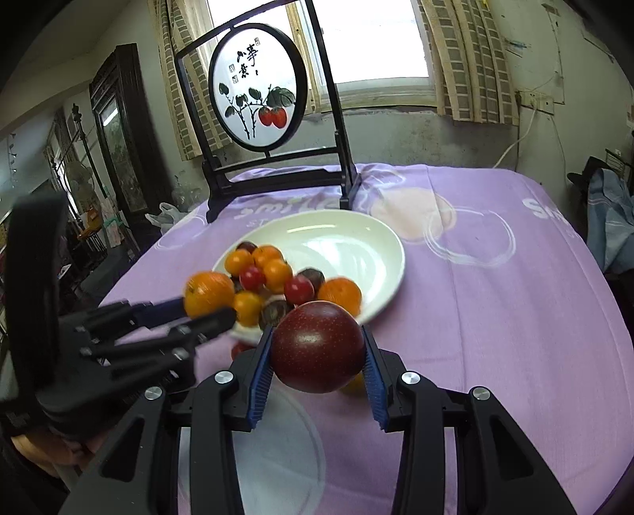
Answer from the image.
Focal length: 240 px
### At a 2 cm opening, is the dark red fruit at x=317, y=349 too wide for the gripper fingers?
Yes

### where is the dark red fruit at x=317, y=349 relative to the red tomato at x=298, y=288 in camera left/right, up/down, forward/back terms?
Right 2.0 cm / down 1.2 cm / back 14.8 cm

